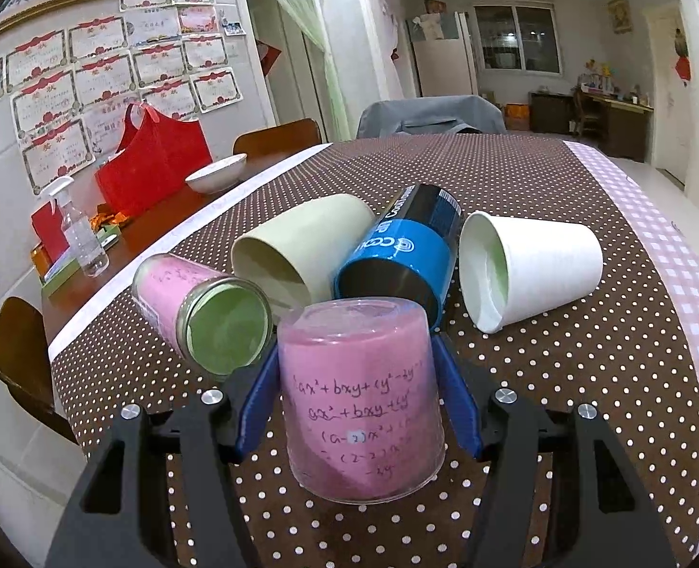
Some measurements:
<question>What's the distance to the smooth dotted tablecloth at (549, 400) from the camera position? Answer in inches. No need to be exact.</question>
<answer>5</answer>
<question>Depth reading at the desk at (573, 376)? Answer in inches. No need to be exact.</question>
<answer>5</answer>
<question>How far is it from the desk at (573, 376) over to the smooth dotted tablecloth at (549, 400)? Answer in inches. No need to be exact.</question>
<answer>1</answer>
<question>How far into the scene is the point at (344, 257), counting from the camera? Answer in inches. No need to be exact.</question>
<answer>7</answer>
<question>What's nearer the camera in this picture, the point at (330, 220) or the point at (238, 169)?</question>
<answer>point at (330, 220)</answer>
<question>Between the point at (238, 169) and the point at (439, 454), what's the distance? Answer in inches. No need to be exact.</question>
<answer>27</answer>
